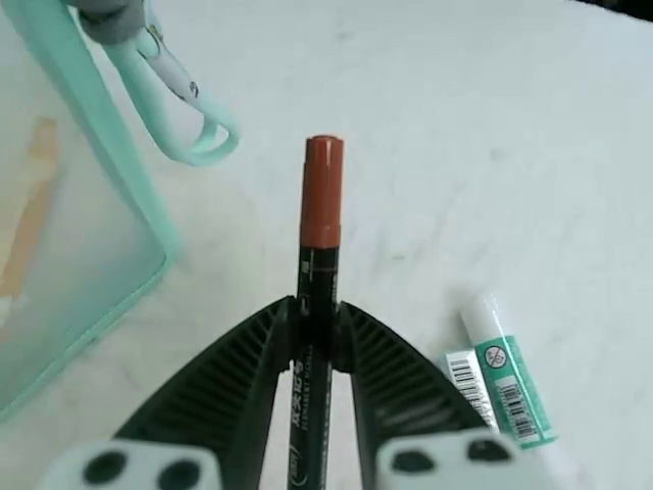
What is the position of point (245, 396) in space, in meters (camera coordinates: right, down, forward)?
(-0.018, 0.031, 0.093)

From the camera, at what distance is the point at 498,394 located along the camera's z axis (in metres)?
0.220

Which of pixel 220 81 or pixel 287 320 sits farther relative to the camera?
pixel 220 81

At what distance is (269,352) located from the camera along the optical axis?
11.1cm

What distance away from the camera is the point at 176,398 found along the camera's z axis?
0.303 ft

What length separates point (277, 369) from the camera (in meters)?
0.115

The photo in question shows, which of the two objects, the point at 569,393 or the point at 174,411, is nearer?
the point at 174,411

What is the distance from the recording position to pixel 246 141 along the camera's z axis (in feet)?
0.902

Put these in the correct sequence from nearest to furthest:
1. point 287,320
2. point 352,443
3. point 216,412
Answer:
point 216,412, point 287,320, point 352,443

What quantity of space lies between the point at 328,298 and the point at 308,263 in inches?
0.44

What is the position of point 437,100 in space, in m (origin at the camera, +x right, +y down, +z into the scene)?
(0.066, -0.094, 0.300)

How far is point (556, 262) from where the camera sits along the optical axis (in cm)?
26.2

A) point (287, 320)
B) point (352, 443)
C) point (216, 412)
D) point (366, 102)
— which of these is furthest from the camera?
point (366, 102)

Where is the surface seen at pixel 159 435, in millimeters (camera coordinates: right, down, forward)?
(-31, 34, 82)

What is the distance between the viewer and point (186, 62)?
29.4 centimetres

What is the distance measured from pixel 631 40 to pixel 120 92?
0.358 meters

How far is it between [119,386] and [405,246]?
15.9 centimetres

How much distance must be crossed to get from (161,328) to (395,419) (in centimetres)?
17.0

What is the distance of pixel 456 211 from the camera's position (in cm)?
26.9

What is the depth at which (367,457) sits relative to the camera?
0.271ft

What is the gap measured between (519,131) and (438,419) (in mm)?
255

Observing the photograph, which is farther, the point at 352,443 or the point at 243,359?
the point at 352,443

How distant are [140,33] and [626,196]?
28.4 centimetres
